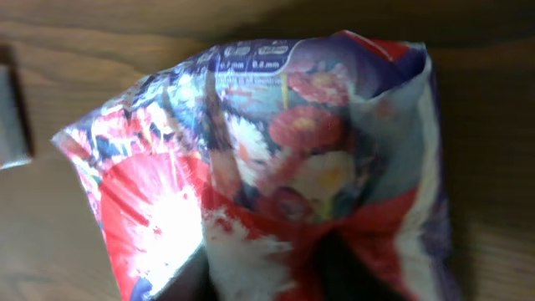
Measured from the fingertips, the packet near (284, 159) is 4 cm away.
